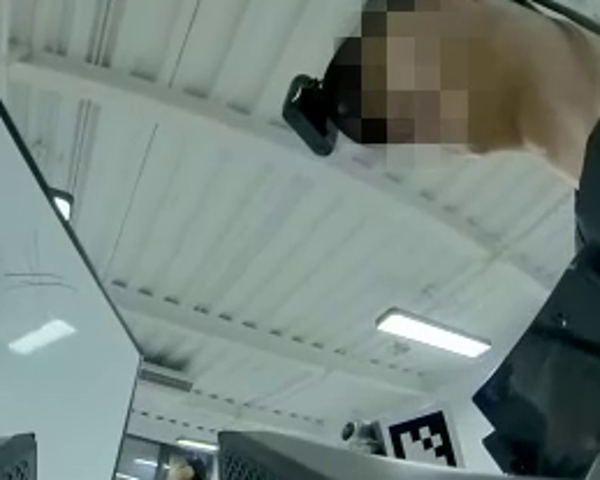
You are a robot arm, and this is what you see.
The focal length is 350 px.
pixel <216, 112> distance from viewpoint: 1.60 m
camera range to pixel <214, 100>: 1.64 m
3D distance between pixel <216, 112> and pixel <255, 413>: 4.07 m
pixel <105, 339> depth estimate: 0.73 m
